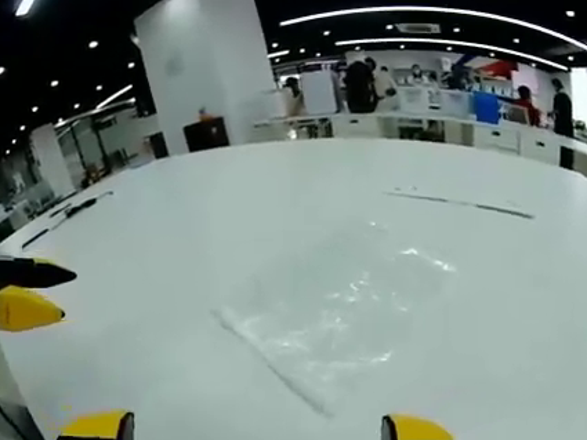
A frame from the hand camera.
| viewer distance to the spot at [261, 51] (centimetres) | 267 |
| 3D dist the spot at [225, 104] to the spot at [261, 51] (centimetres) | 88 |
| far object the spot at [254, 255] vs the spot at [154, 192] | spot at [154, 192] |
